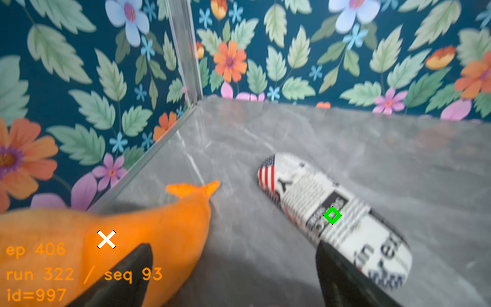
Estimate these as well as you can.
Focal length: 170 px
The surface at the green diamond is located 116 millimetres from the end effector's fingertips.
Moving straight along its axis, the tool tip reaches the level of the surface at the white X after 19 millimetres.
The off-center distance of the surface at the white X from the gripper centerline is 91 millimetres left.
